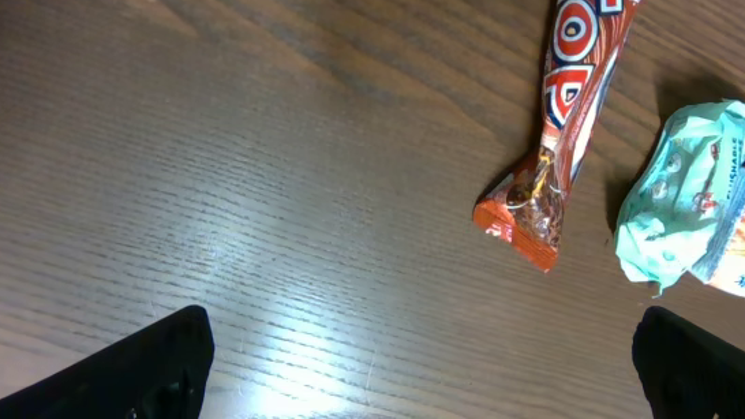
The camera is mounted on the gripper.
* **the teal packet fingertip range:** 20.3 cm
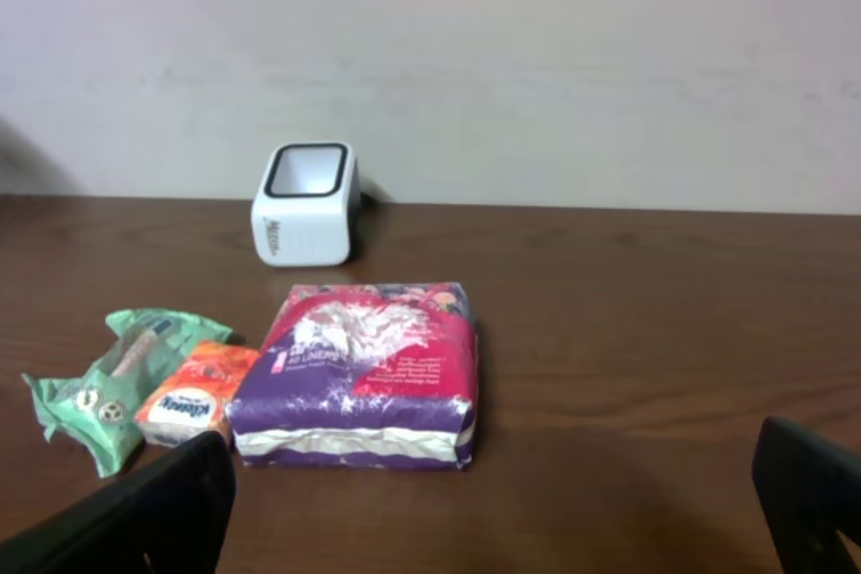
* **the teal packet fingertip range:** 29.7 cm
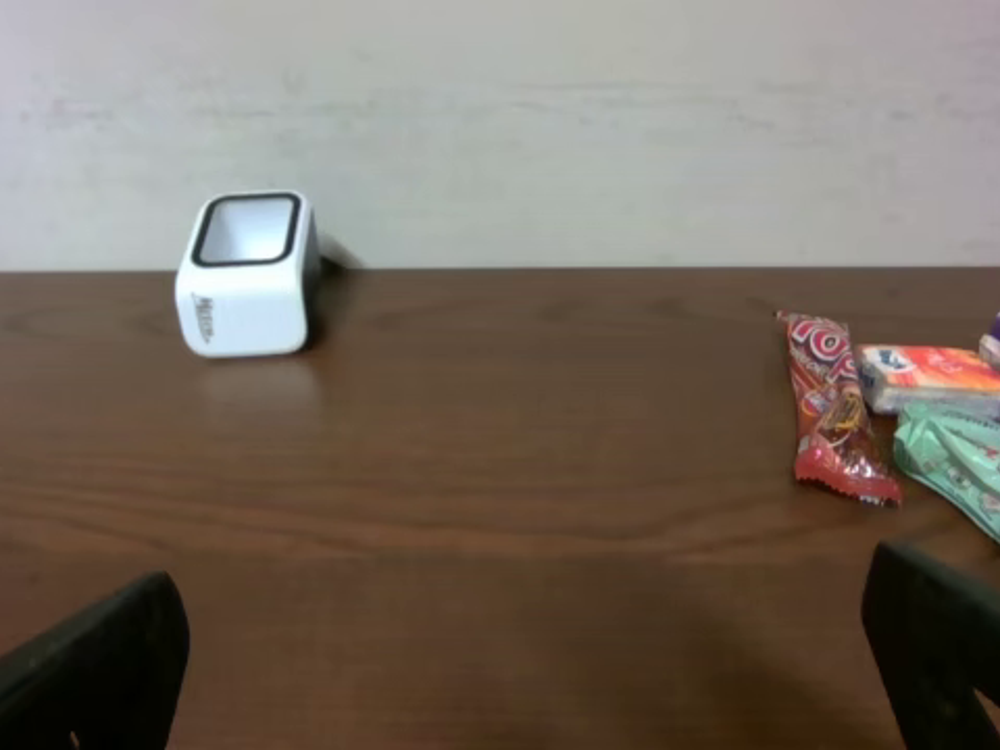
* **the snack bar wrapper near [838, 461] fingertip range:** 30.1 cm
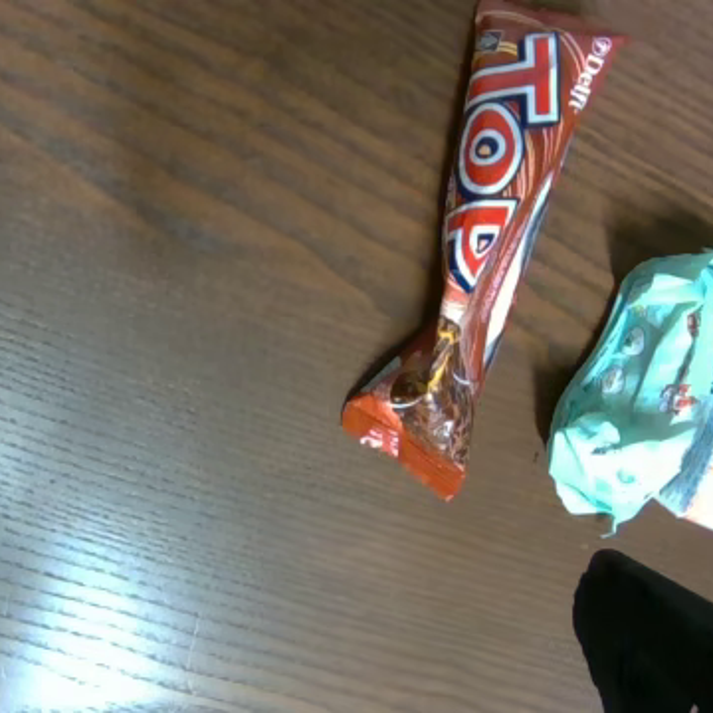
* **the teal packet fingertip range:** 20.3 cm
